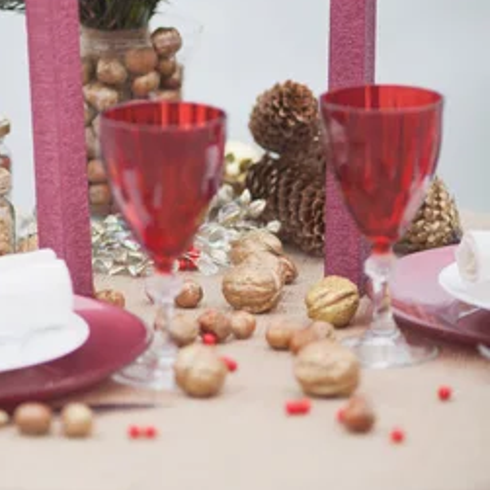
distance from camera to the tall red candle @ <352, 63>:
1.8 m
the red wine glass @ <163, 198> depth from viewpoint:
1.5 m
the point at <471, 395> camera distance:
1.6 m
